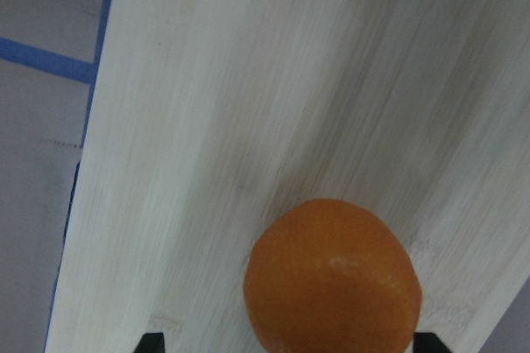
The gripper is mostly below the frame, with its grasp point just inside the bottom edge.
my fingertips and the orange, less than 0.9 in apart? -> no
